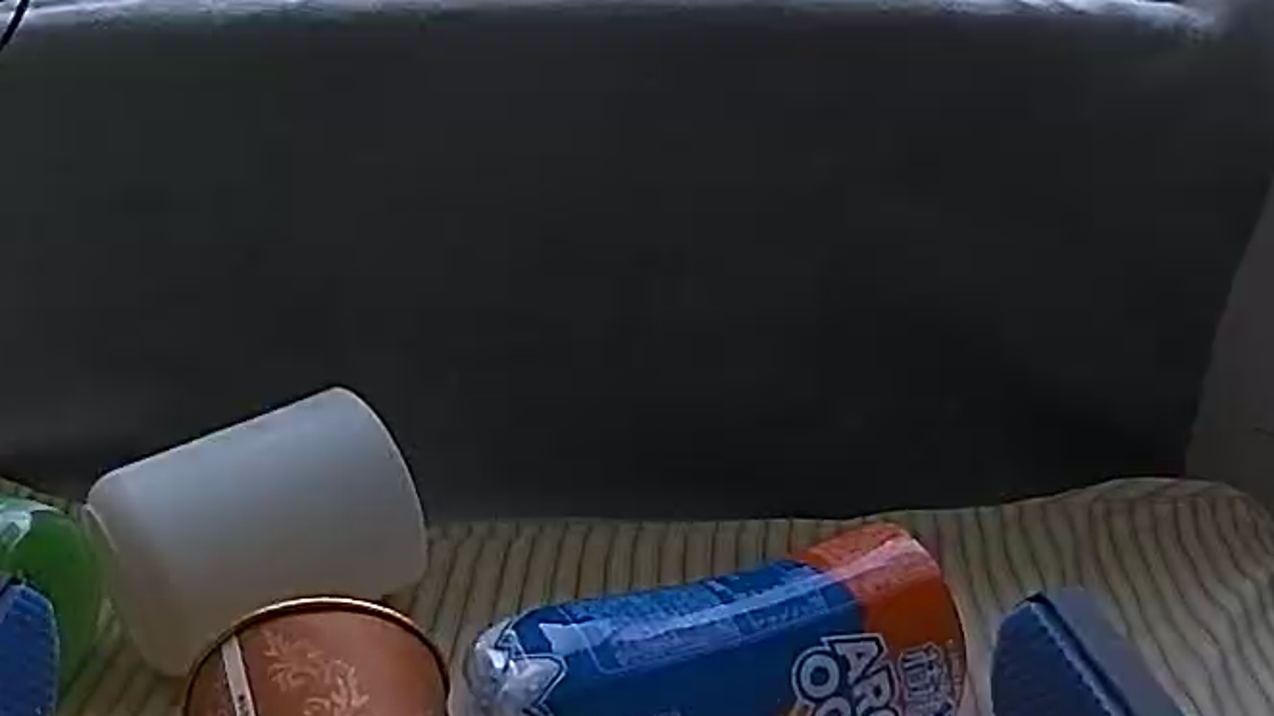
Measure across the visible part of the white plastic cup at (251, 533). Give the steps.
Real size ≈ 10.0 cm
Opposite edges: (109, 589), (407, 472)
Apparent size = √((407 − 109)² + (589 − 472)²) = 320 px
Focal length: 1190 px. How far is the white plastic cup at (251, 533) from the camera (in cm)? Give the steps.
Depth = focal length × real size ÷ apparent size = 1190 × 10.0 ÷ 320 = 37.2 cm
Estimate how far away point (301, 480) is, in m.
0.357
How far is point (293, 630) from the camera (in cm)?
28.0
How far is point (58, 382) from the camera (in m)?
0.492
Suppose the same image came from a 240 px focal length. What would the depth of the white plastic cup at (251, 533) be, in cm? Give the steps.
Depth = focal length × real size ÷ apparent size = 240 × 10.0 ÷ 320 = 7.5 cm
